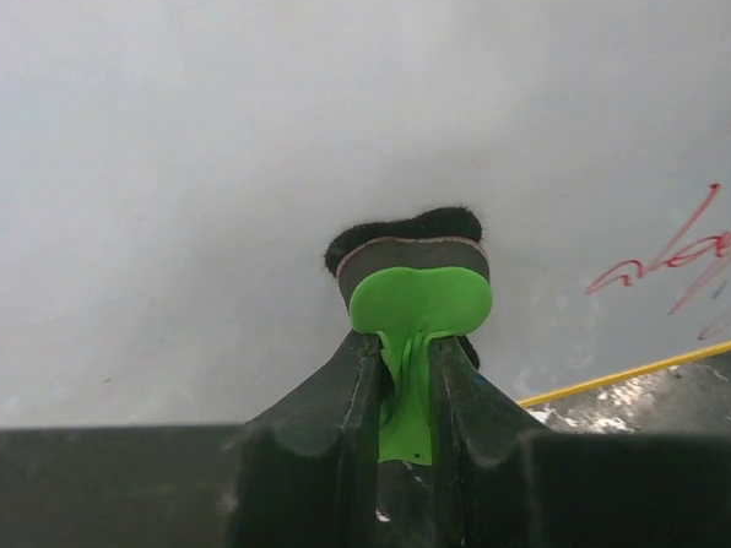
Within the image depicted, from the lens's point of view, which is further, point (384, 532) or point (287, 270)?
point (384, 532)

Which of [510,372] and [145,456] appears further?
[510,372]

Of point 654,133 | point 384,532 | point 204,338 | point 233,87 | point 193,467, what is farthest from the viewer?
point 384,532

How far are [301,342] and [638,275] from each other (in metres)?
0.104

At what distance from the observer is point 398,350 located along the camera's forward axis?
0.411ft

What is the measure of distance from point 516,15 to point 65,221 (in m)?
0.096

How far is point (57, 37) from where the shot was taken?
8.6 centimetres

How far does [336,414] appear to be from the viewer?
85mm

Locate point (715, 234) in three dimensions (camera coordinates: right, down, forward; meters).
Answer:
(0.104, -0.012, 0.148)

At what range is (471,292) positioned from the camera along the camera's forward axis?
120mm

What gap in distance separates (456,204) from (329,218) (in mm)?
30

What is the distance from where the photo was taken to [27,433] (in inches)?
1.41

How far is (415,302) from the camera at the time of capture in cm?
12.0

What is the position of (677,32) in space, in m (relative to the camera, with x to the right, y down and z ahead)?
(0.062, -0.048, 0.100)

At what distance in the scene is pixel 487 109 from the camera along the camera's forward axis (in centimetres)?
10.6

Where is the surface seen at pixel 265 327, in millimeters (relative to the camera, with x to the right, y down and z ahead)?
(-26, 14, 142)

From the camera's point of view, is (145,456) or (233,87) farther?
(233,87)

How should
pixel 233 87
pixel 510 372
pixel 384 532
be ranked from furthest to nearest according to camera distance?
pixel 384 532 → pixel 510 372 → pixel 233 87

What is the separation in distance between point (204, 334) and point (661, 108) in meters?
0.123

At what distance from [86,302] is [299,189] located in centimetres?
5.7

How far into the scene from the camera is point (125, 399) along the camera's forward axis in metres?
0.156

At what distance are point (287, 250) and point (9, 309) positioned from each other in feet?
0.206

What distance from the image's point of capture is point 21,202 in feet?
0.350
